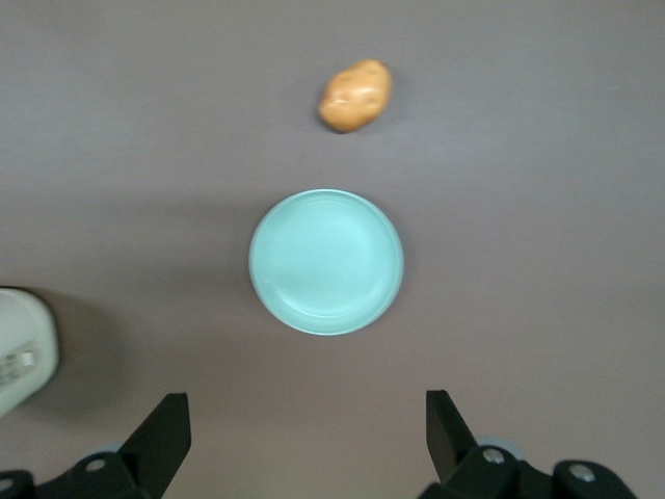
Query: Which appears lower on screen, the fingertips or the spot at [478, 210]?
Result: The fingertips are lower in the frame.
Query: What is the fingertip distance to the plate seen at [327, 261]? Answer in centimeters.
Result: Estimated at 39.1 cm.
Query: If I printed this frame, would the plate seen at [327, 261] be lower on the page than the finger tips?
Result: No.
